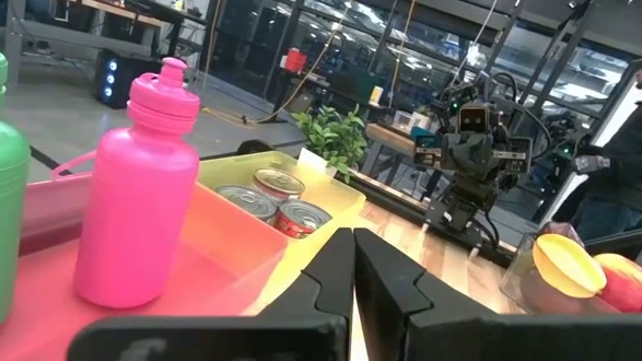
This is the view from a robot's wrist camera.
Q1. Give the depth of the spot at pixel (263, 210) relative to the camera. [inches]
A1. Maybe 19.1 inches.

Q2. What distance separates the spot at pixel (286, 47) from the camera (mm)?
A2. It's about 5052 millimetres away.

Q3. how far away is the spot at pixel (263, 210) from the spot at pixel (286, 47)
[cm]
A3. Somewhere around 497.8 centimetres.

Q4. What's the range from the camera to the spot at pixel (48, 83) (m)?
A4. The depth is 3.461 metres.

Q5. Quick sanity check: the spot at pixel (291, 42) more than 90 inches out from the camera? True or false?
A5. true

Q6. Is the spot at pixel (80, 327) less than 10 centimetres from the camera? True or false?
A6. false

